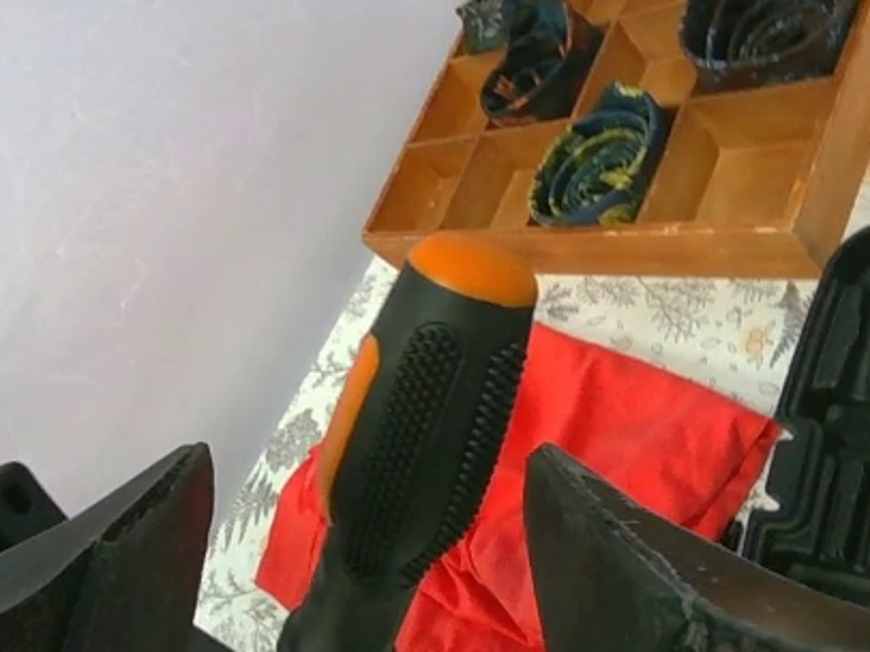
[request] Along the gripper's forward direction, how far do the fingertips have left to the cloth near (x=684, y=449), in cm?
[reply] 14.3 cm.
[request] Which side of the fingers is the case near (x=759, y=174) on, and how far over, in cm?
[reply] Right: 22.2 cm.
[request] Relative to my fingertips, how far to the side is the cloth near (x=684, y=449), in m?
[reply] Right: 0.150 m.
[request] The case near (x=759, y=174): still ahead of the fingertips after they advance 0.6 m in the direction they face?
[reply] No.
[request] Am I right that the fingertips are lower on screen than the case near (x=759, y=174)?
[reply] Yes.
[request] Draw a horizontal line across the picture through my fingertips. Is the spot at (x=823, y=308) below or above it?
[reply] Above.
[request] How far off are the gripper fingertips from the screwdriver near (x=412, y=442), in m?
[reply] 0.016 m.
